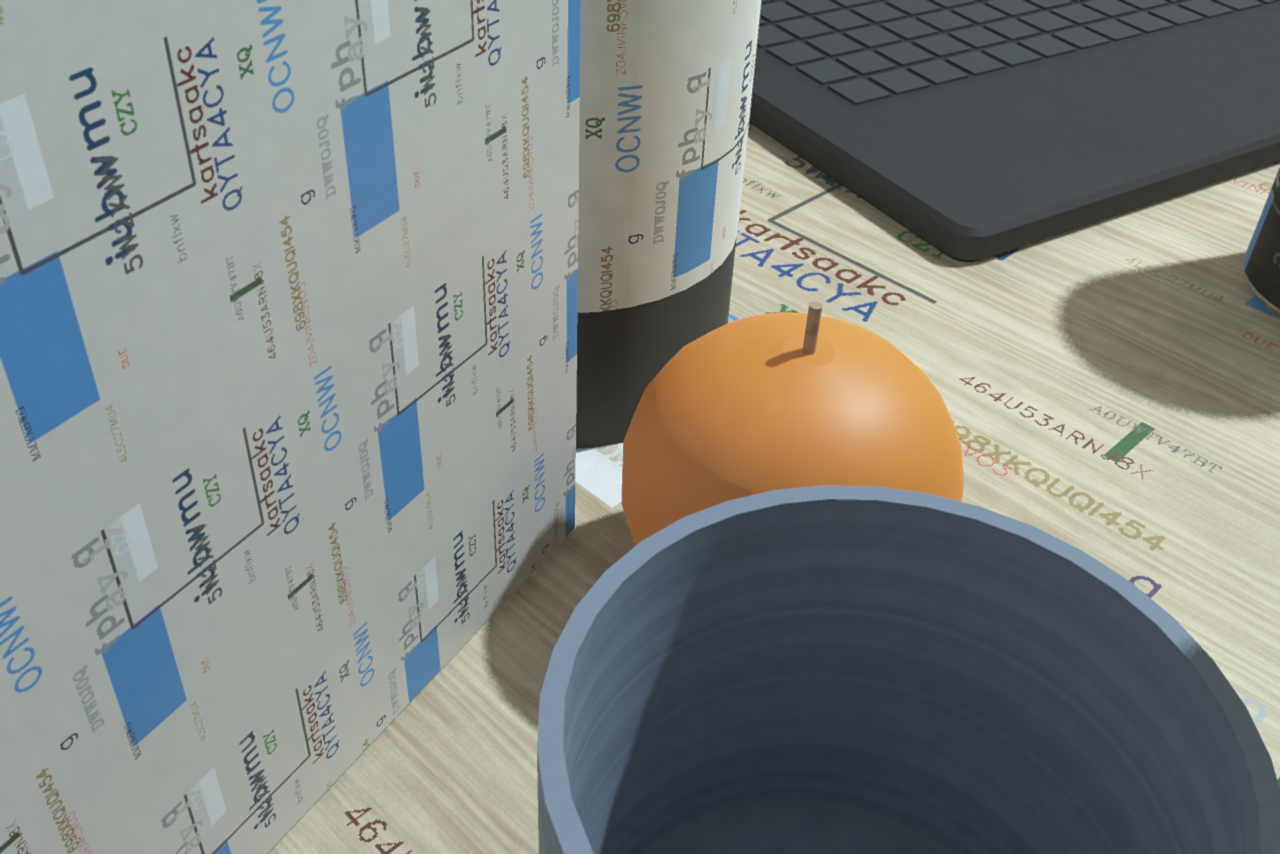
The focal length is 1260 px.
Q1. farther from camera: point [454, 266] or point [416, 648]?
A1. point [416, 648]

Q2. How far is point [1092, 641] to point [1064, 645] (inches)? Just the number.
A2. 0.2

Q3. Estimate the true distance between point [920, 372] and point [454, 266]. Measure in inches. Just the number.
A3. 3.8

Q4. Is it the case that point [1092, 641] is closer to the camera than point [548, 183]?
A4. Yes.

